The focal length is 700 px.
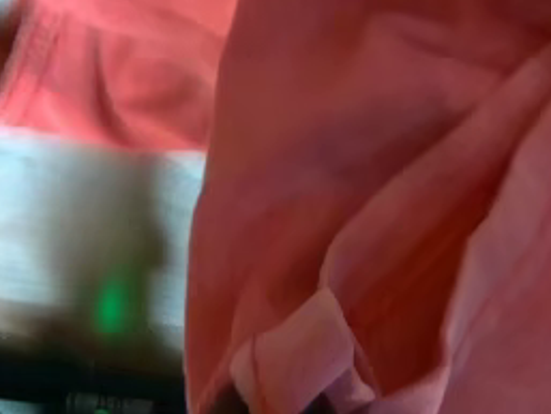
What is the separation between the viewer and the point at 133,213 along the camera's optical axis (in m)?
0.296

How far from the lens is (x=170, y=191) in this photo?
11.41 inches

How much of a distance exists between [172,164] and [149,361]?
14.2 cm

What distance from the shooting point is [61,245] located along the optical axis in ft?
1.000

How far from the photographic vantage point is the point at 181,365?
385 millimetres

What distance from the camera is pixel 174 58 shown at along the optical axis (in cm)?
21.9

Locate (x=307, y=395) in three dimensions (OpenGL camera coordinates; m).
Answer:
(0.004, -0.022, -0.084)

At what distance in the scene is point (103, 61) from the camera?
0.720ft

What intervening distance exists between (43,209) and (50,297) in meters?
0.059

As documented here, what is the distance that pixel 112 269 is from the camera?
32.1 cm

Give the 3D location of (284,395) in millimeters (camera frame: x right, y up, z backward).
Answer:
(1, -22, -85)

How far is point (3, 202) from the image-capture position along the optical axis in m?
0.283

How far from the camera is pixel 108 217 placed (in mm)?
296

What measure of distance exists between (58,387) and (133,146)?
17.1cm

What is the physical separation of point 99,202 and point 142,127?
6.9cm

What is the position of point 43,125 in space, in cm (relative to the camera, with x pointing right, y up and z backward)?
(-7.8, 2.8, -23.3)
